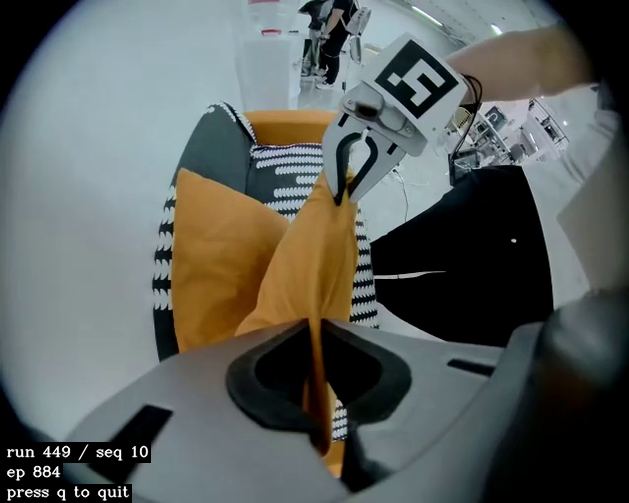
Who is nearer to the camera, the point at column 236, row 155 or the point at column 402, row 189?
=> point at column 236, row 155
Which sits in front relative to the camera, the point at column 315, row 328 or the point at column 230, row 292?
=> point at column 315, row 328
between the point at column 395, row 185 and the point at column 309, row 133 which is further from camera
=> point at column 395, row 185
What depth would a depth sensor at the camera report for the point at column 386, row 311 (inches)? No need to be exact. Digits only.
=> 36
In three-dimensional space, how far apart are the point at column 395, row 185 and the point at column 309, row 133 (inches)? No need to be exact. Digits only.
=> 38
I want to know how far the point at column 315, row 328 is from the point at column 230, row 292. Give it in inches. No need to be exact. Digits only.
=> 10
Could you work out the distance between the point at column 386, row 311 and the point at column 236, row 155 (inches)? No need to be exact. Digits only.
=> 48
